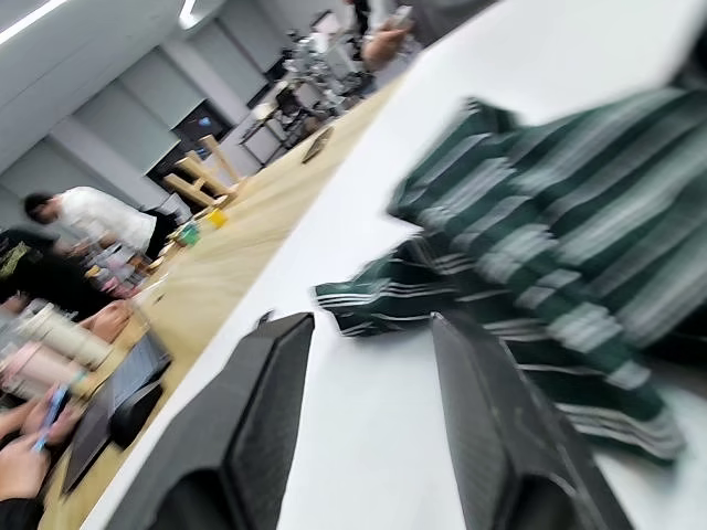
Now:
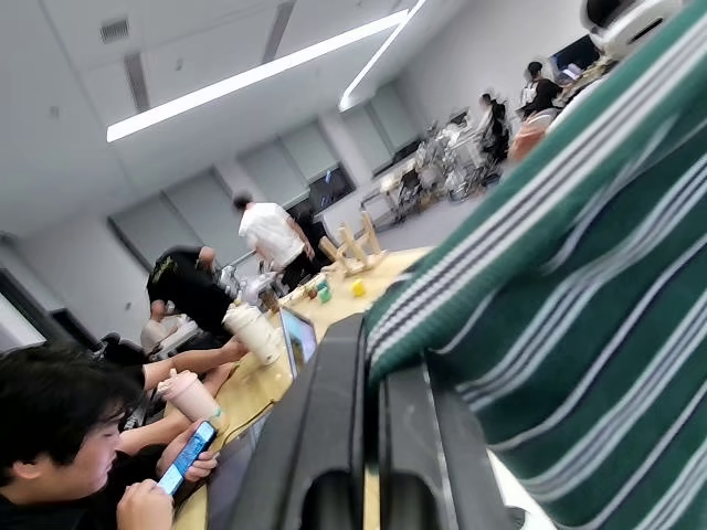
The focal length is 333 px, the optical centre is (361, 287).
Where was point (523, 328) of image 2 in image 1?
moved
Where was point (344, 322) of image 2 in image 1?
moved
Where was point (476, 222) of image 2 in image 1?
moved
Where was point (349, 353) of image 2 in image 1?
on the gripper
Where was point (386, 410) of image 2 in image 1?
on the gripper
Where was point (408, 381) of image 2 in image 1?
on the gripper
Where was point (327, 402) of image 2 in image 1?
on the gripper
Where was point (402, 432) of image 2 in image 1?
on the gripper
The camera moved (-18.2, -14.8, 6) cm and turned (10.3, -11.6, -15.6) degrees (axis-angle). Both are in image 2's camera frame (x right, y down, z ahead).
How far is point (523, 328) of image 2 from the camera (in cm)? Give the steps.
Match in image 1: it moved, so can't triangulate
Depth ≈ 8.4 cm
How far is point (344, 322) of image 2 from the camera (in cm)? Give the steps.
Match in image 1: it moved, so can't triangulate
Depth ≈ 8.6 cm
